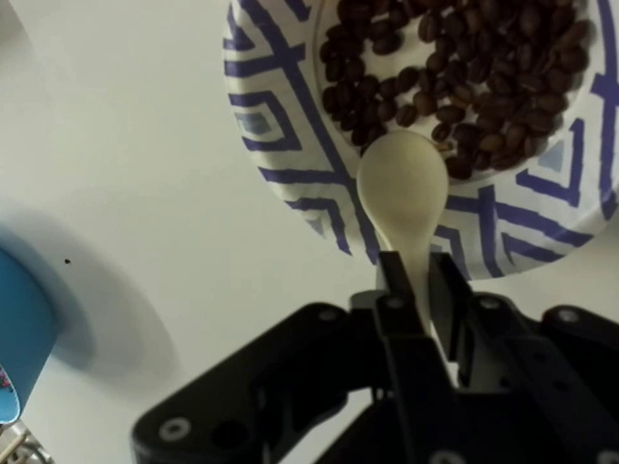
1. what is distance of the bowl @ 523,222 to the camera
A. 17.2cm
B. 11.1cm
A
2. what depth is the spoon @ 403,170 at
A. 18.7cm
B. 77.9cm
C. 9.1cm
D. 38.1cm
A
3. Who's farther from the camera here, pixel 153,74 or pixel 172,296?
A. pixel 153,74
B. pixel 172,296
B
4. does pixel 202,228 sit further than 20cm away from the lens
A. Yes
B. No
A
